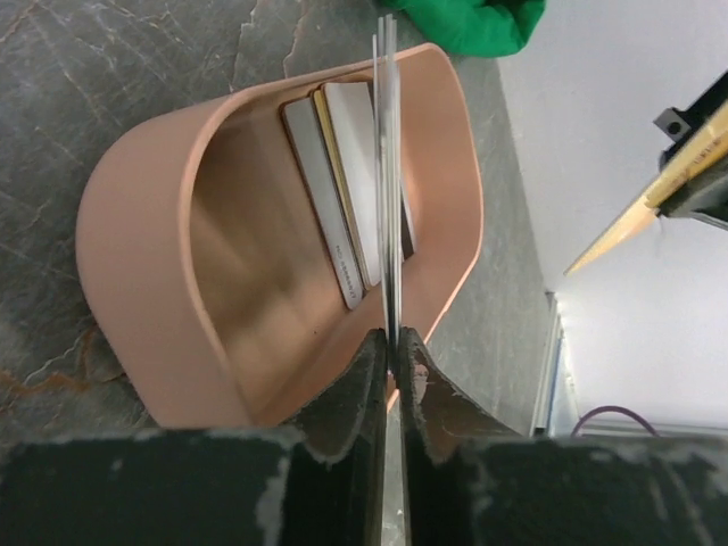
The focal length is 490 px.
Q: In this picture, how far from the camera is the spot at pixel (572,171), in mm?
A: About 550 mm from the camera.
Q: Does the spot at pixel (540,403) appear deeper in the image than the pink tray at (135,250)? Return a boolean.
A: True
Q: How much farther than the spot at pixel (131,395) is the spot at pixel (654,422) from the camera, in mm?
A: Roughly 620 mm farther from the camera.
Q: How far apart are the spot at pixel (572,171) and the pink tray at (135,250) in real space, point to point, in mm?
A: Best guess: 545 mm.
Q: From the camera, how far is the spot at pixel (516,418), in mm?
A: 461 mm, roughly.
Q: Report the depth value at the spot at pixel (631,178). Measure in mm.
A: Estimated at 527 mm.
Q: The spot at pixel (415,236) is how far from the spot at pixel (654,422), in mm?
A: Looks like 707 mm.
